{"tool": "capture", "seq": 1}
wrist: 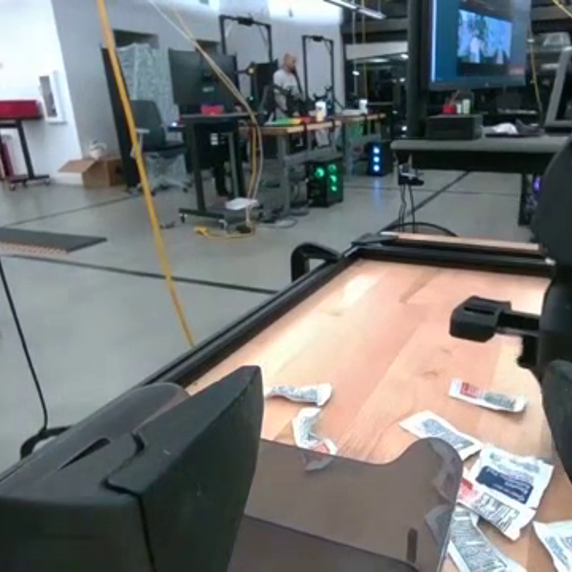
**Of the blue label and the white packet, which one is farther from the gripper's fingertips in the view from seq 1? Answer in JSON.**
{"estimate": "white packet"}

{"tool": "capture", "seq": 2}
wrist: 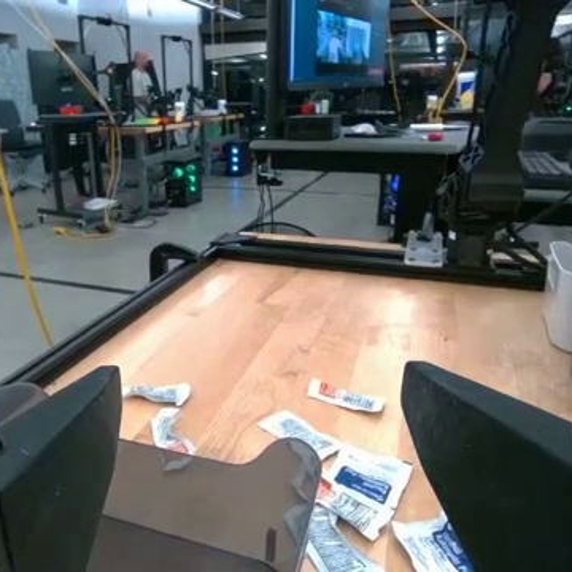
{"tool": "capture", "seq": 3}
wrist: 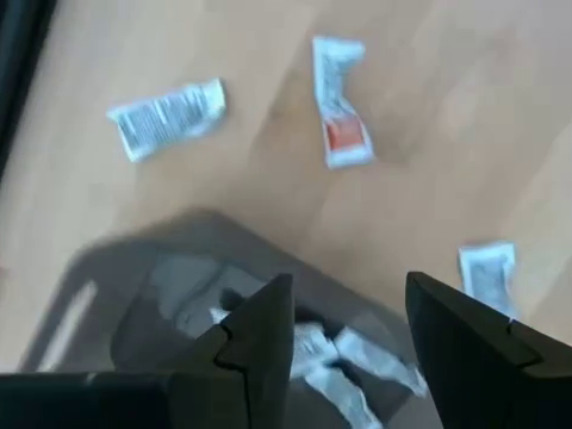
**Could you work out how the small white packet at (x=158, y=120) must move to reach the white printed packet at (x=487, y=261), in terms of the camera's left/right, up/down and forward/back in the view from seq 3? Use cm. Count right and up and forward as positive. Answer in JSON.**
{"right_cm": 17.5, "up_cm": -7.3, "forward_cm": 2.0}

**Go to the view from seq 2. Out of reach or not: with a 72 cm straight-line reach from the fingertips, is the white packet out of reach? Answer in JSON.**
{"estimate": false}

